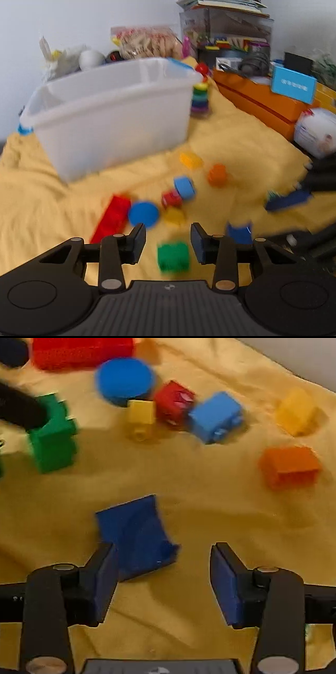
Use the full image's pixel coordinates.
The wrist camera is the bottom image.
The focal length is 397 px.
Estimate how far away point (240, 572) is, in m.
0.106
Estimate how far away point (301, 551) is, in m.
0.202
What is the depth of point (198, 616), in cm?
17.3
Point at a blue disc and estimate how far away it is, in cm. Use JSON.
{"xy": [125, 378], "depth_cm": 25.3}
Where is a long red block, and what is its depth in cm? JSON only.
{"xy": [82, 344], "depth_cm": 25.3}
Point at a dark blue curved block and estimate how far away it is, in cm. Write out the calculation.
Location: (138, 535)
Edges: (123, 503), (149, 572)
Apparent size = √((149 − 123)² + (572 − 503)²) = 74 px
Physical size ≈ 3.6 cm
Depth = focal length × physical size ÷ apparent size = 397 × 3.6 ÷ 74 = 19.3 cm
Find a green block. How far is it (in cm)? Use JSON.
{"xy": [54, 437], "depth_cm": 18.9}
